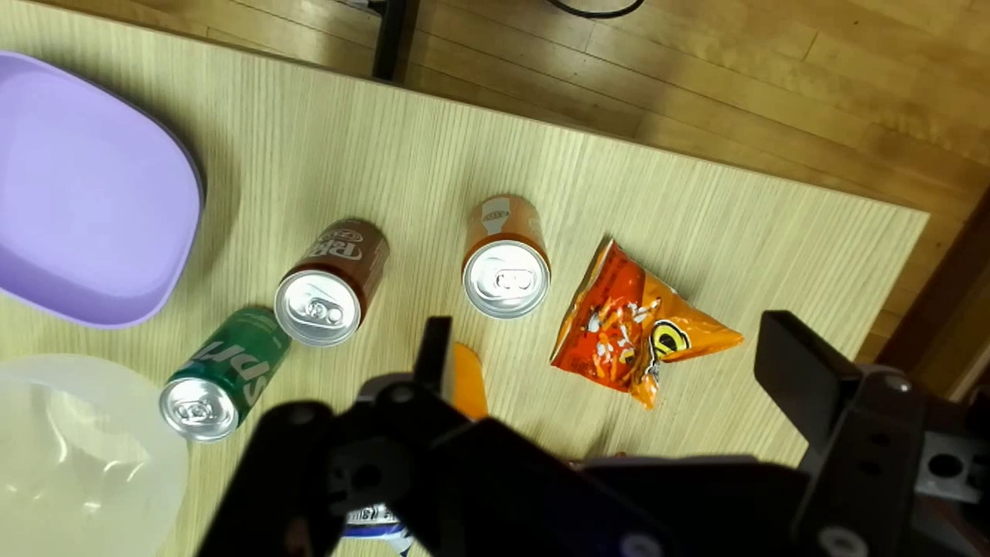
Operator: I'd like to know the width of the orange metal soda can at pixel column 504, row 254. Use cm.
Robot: 5.2cm or so.
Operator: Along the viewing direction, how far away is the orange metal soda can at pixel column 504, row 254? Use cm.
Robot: The camera is 34.0cm from the orange metal soda can at pixel column 504, row 254.
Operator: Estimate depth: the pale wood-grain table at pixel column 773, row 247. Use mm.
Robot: Maybe 447mm.
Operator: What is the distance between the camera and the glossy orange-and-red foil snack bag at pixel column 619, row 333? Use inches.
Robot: Roughly 17.1in.
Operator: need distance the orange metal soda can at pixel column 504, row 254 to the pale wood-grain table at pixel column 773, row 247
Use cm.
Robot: It comes to 23.9cm.
